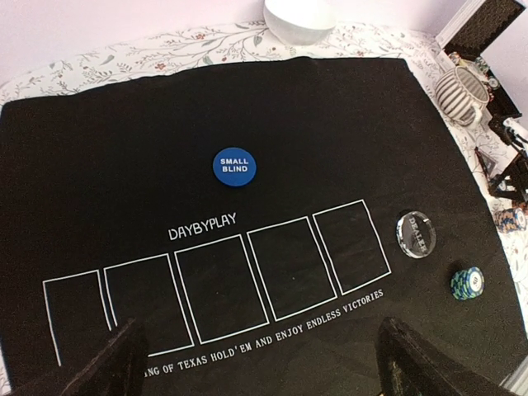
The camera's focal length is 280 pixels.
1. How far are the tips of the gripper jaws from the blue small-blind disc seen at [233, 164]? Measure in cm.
24.1
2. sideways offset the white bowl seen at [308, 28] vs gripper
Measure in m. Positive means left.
-0.065
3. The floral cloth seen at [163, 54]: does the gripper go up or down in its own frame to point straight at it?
up
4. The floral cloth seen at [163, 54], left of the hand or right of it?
left
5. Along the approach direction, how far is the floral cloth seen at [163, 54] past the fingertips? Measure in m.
0.367
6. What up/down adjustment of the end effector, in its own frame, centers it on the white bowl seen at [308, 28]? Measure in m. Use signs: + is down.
-0.150
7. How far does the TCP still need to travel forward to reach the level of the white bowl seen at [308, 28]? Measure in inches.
14.1
